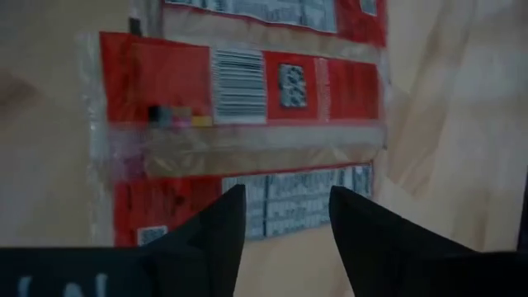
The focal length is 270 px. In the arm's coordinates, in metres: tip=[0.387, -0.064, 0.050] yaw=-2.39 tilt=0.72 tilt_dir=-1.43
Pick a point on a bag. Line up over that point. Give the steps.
Bag: at (240, 82)
Spot straight below the gripper: (242, 201)
Error right in the picture ~ -0.015 m
Error up in the picture ~ 0.057 m
Picture right, in the arm's axes = (cos(yaw), sin(yaw)) = (cos(-2.39), sin(-2.39)) = (-0.731, -0.683)
Picture up, in the arm's axes = (-sin(yaw), cos(yaw)) = (0.683, -0.731)
Move = error right * picture right + error up * picture up = -0.015 * (-0.731, -0.683) + 0.057 * (0.683, -0.731) = (0.050, -0.031) m
New position = tip + move = (0.387, -0.064) + (0.050, -0.031) = (0.437, -0.095) m
Distance to move = sqrt(0.050**2 + (-0.031)**2) = 0.059 m
Lined up before moving (within 0.02 m)? 0.059 >= 0.02, so no
